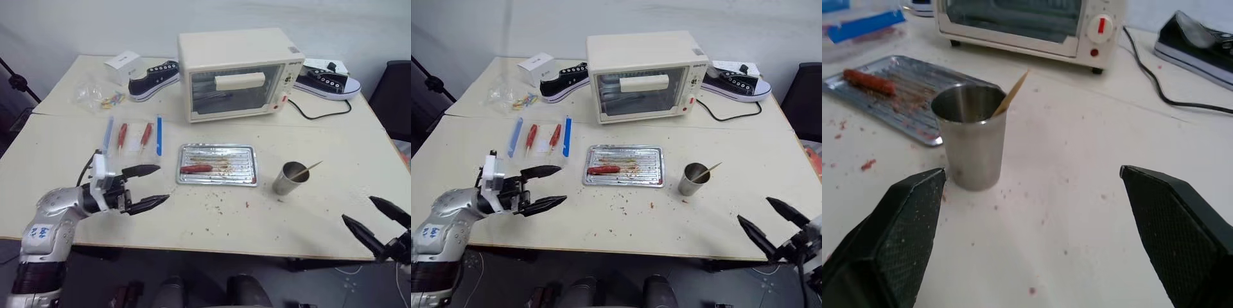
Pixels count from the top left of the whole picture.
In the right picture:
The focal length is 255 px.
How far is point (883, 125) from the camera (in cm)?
30.7
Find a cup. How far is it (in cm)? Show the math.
Location: (970, 138)
Edge pixels: (942, 137), (1003, 137)
Size in pixels = 1003 - 942 = 61 px
True size ≈ 5.0 cm
Depth = focal length × true size / size in pixels = 255 × 5.0 / 61 = 20.9 cm
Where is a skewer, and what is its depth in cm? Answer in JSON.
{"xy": [1013, 93], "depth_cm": 20.8}
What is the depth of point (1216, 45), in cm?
46.5
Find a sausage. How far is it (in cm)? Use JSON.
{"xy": [869, 82], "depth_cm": 35.6}
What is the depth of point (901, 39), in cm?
54.8
